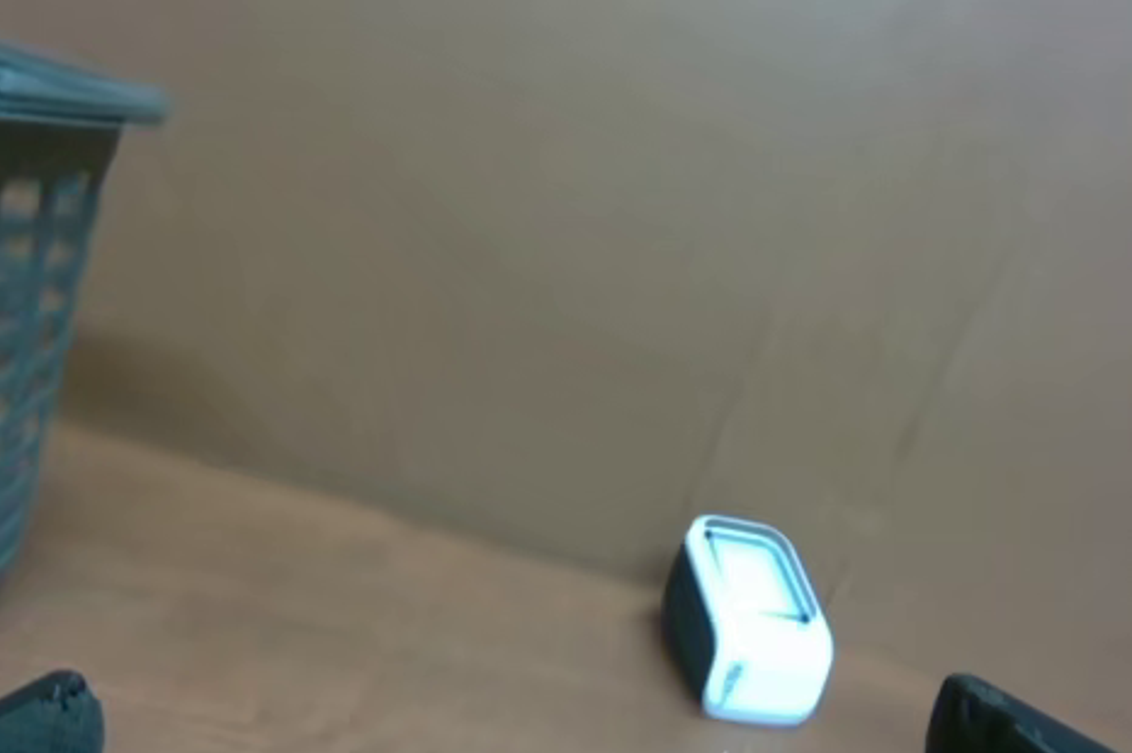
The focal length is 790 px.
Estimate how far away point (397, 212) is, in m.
0.585
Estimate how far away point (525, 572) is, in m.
0.631
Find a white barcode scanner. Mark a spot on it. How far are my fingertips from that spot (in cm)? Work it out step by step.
Where the fingertips would meet: at (499, 719), depth ≈ 9.5 cm
White barcode scanner: at (744, 627), depth ≈ 51.6 cm
Forward = object depth - fingertip depth = 51.6 - 9.5 = 42.1 cm
Right of the fingertips ≈ 15.7 cm
Down from the fingertips ≈ 8.9 cm
Distance = √(forward² + right² + down²) = √(42.1² + 15.7² + 8.9²) = 45.8 cm
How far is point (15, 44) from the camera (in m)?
0.563
